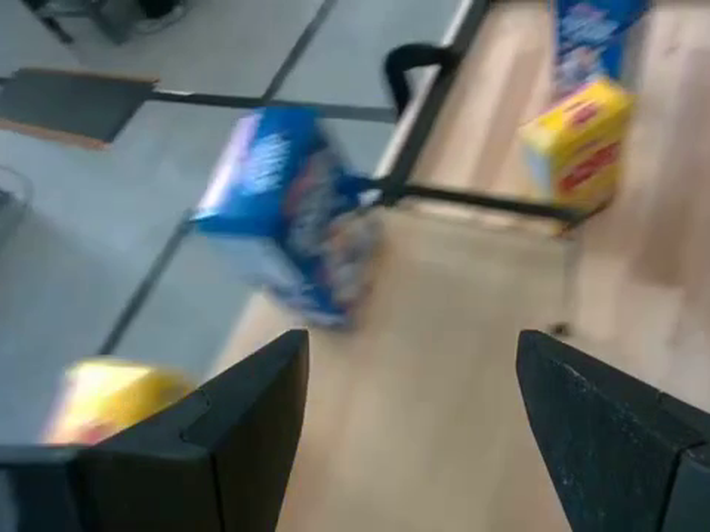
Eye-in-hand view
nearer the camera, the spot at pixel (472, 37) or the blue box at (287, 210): blue box at (287, 210)
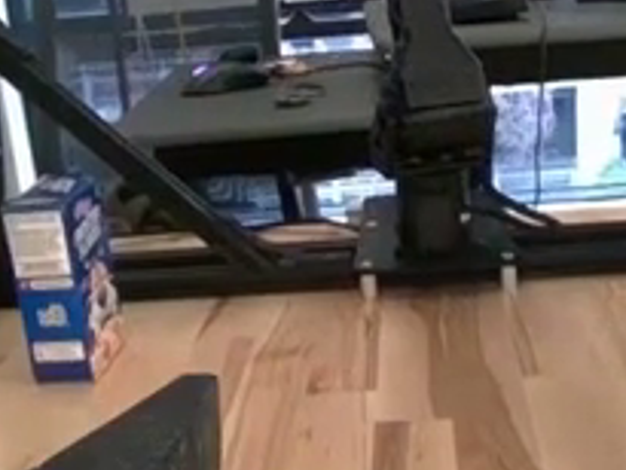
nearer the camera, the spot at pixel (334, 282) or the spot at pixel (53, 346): spot at pixel (53, 346)
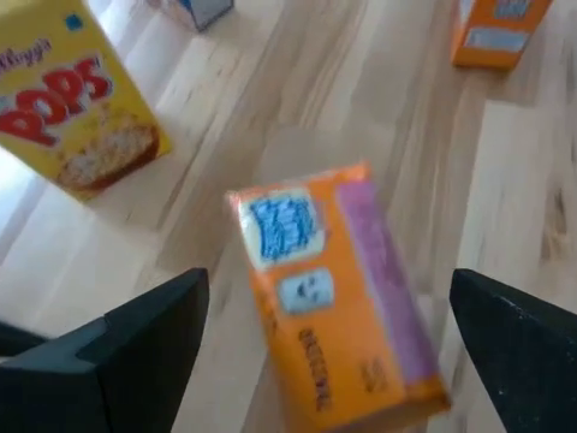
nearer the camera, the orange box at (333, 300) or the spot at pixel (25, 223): orange box at (333, 300)
